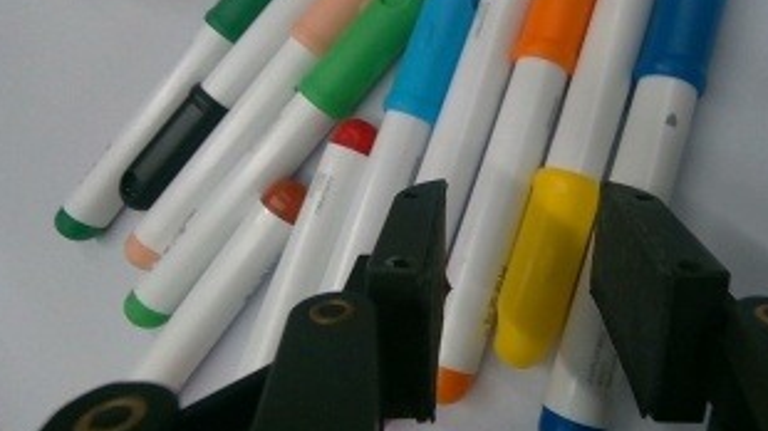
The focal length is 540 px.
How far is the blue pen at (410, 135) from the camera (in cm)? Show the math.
Physical size: about 1.3 cm
Opposite edges: (383, 126), (427, 142)
Size in pixels = sqrt((427 - 383)^2 + (142 - 126)^2) = 47 px
Depth = focal length * physical size / size in pixels = 540 * 1.3 / 47 = 14.9 cm
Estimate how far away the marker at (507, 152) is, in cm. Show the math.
Physical size: about 1.3 cm
Opposite edges: (488, 147), (538, 162)
Size in pixels = sqrt((538 - 488)^2 + (162 - 147)^2) = 52 px
Depth = focal length * physical size / size in pixels = 540 * 1.3 / 52 = 13.5 cm
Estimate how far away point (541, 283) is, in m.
0.126
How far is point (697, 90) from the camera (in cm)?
12.9
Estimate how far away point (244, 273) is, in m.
0.161
